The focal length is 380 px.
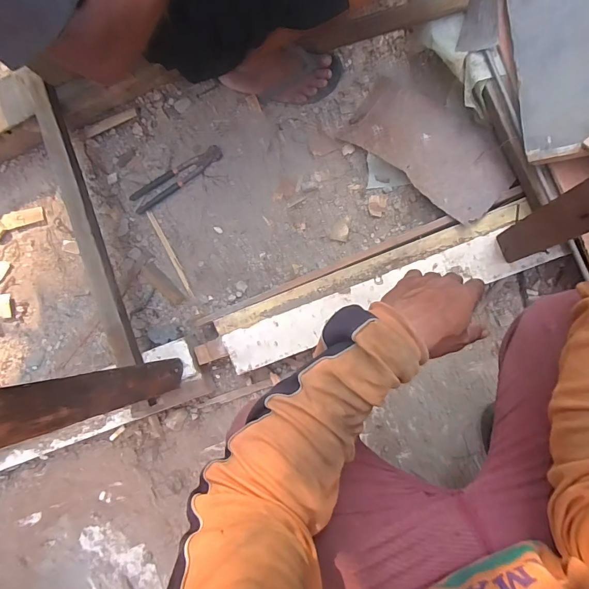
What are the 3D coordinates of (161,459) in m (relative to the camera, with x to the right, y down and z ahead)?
(-0.268, 0.334, 0.771)

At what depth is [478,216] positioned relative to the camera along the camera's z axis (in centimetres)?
65.5

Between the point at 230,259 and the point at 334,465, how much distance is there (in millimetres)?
534

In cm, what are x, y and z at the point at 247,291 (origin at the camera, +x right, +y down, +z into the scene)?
(-9.4, -0.6, 76.8)

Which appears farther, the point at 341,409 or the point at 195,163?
the point at 195,163

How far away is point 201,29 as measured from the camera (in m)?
0.64

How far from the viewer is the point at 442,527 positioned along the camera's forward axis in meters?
0.39

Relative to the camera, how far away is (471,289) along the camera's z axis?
1.218ft

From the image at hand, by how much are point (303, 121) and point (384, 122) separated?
16.6cm

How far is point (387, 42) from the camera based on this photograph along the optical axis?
30.55 inches

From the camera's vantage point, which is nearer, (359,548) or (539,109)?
(359,548)

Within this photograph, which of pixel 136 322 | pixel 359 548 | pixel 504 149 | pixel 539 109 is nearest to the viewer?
pixel 359 548

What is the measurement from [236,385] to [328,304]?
0.25 m

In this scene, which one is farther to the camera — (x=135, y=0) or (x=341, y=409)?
(x=135, y=0)

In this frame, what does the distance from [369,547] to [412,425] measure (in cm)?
34.4

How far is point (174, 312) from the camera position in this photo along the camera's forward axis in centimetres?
78.0

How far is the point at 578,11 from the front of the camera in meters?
0.58

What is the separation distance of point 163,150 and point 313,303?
0.48 meters

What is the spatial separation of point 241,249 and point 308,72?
0.38 metres

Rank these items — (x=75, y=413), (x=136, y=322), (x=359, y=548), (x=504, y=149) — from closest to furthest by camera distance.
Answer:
(x=359, y=548) < (x=75, y=413) < (x=504, y=149) < (x=136, y=322)

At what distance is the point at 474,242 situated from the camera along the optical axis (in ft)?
2.14

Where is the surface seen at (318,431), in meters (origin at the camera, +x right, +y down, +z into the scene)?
(0.020, 0.116, 0.324)

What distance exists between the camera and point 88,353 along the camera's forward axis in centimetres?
81.8
